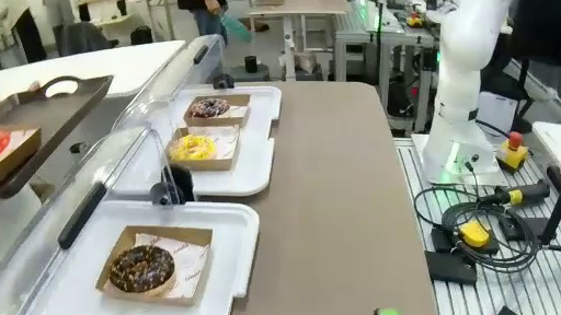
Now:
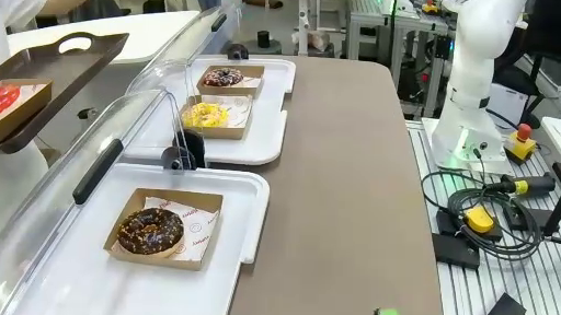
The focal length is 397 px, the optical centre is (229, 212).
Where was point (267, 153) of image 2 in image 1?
[256, 183]
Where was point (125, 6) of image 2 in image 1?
[113, 37]
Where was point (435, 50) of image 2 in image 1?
[422, 63]
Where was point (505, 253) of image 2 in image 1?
[503, 265]
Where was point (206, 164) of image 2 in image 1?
[195, 198]
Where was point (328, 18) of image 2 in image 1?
[314, 37]
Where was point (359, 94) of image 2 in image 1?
[347, 116]
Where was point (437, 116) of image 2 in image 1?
[428, 131]
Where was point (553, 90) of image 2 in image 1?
[543, 92]
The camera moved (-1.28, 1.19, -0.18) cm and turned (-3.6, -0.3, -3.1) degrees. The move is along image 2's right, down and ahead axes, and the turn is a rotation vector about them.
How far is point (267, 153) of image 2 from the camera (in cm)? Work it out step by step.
Match in image 1: (256, 183)
Lens distortion: small
Corrected for the turn = (256, 183) rotated by (3.6, 0.3, 3.1) degrees = (260, 159)
Disparity in x = 260 - 267 = -7 px, too small to triangulate
Depth by eye ≈ 66.7 cm
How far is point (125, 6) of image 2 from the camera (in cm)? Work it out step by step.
Match in image 1: (113, 37)
Lens distortion: too large to triangulate
Depth by eye ≈ 406.1 cm
